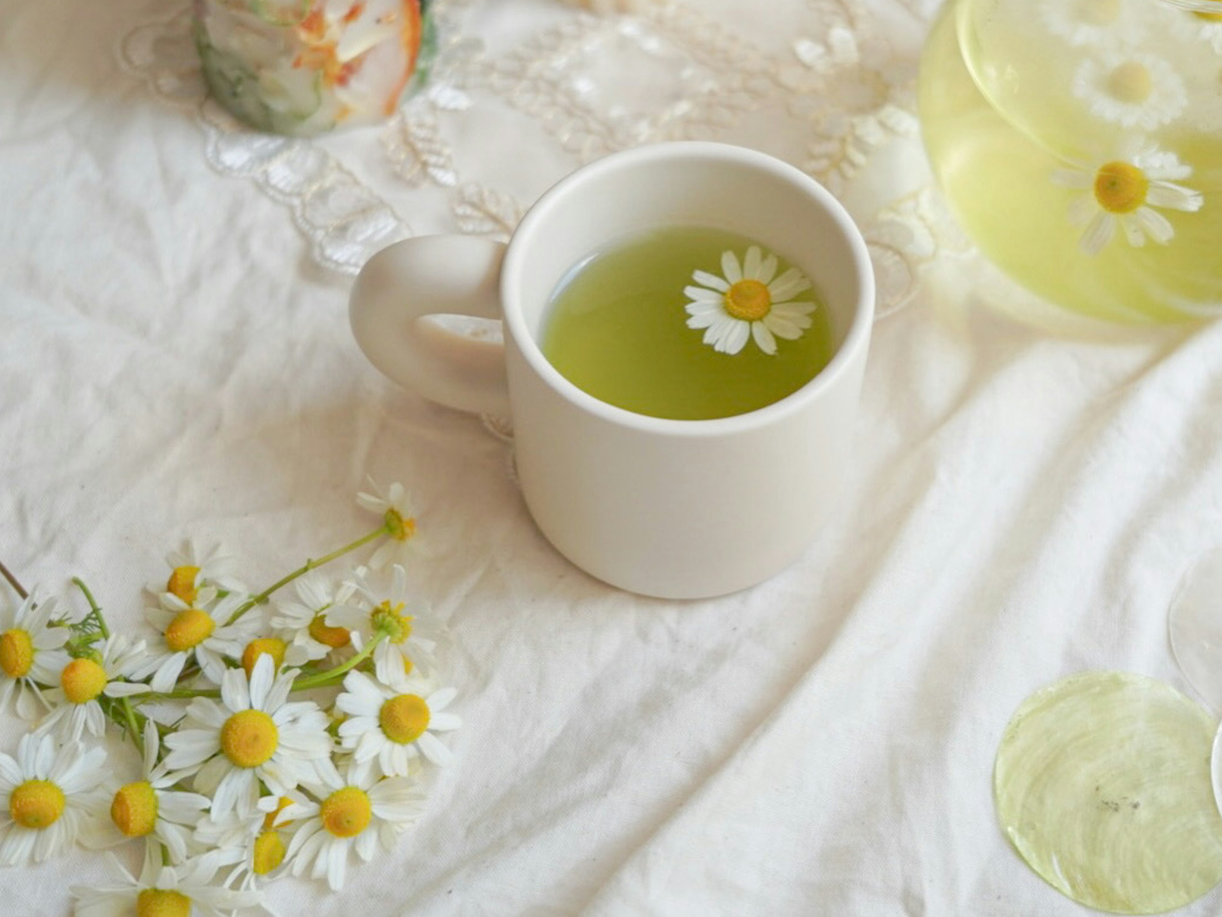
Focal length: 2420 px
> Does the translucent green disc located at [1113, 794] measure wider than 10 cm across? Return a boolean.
False
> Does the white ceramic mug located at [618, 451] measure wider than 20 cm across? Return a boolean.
False
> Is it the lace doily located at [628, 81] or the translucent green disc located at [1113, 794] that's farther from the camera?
The lace doily
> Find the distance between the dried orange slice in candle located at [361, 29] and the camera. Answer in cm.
About 62.7 cm
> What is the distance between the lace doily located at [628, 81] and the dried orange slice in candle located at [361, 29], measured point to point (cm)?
About 8.2 cm
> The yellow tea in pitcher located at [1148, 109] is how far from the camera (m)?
About 0.570 m
